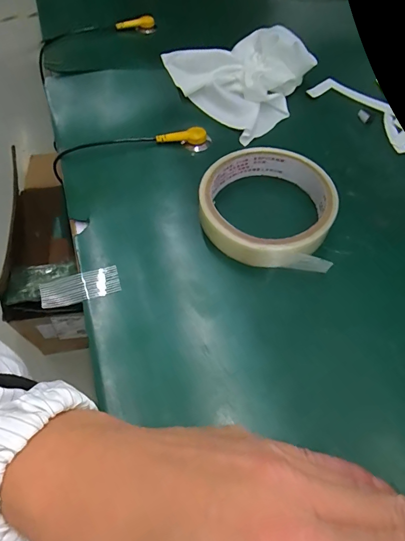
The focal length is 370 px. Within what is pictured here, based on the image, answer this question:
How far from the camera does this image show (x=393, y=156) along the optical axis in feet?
0.991

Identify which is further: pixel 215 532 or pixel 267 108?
pixel 267 108

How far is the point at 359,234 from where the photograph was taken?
0.260 metres

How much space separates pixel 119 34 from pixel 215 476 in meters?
0.435

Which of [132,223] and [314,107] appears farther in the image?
[314,107]

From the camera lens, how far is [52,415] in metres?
0.158

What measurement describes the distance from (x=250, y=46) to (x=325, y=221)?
20.1cm

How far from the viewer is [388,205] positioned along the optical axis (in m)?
0.274

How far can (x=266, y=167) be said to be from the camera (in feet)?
0.923

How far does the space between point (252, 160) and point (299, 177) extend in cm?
3.8

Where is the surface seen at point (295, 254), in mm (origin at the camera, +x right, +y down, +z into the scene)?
(59, -10, 236)

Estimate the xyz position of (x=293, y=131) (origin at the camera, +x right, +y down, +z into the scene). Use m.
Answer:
(0.077, -0.118, 0.317)

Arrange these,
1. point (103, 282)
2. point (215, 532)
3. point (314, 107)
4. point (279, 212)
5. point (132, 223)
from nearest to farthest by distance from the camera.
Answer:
point (215, 532)
point (103, 282)
point (132, 223)
point (279, 212)
point (314, 107)

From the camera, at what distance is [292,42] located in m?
0.311

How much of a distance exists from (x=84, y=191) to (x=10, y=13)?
234.4cm

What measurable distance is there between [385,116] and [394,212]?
10.2cm

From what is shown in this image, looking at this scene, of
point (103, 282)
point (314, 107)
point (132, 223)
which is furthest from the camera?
point (314, 107)

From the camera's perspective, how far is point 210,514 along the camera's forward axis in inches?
4.50

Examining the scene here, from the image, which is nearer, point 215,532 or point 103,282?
point 215,532

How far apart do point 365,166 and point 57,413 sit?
27.6cm

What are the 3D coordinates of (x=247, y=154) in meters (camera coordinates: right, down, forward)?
(0.033, -0.085, 0.273)

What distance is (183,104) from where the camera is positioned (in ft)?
1.081

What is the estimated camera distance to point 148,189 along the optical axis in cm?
27.6
